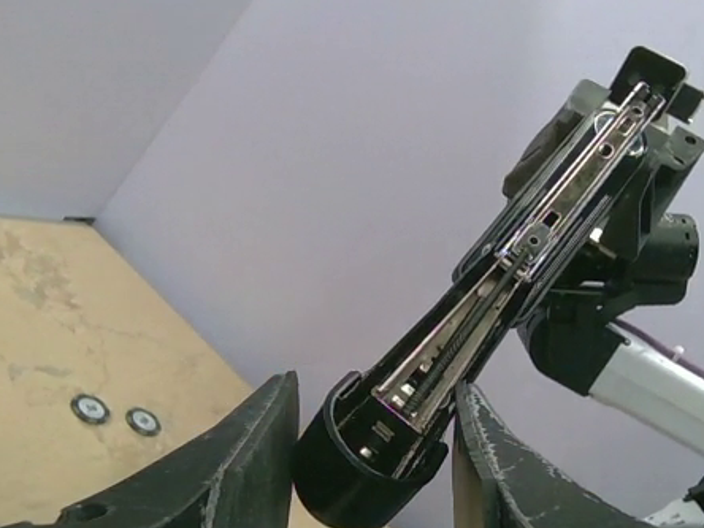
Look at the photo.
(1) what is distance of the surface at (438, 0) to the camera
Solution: The surface at (438, 0) sits 87.2 centimetres from the camera.
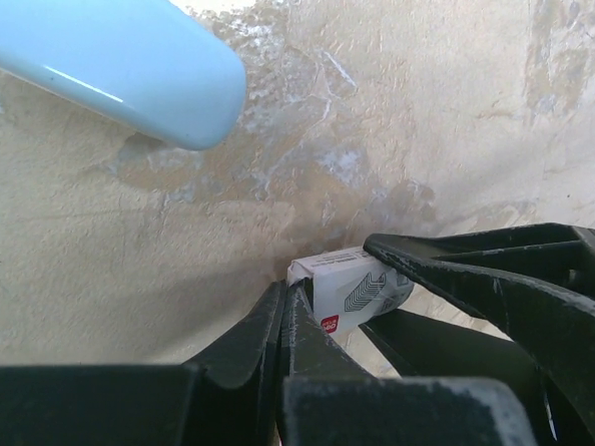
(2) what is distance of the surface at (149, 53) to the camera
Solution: The surface at (149, 53) sits 8.3 centimetres from the camera.
